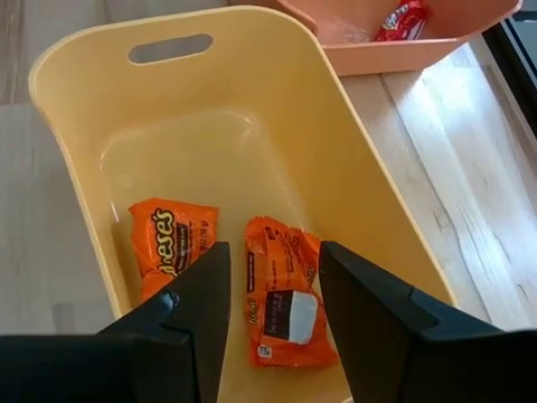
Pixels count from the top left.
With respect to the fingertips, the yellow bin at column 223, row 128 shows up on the left side of the frame.
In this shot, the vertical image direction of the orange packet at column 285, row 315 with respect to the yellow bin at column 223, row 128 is down.
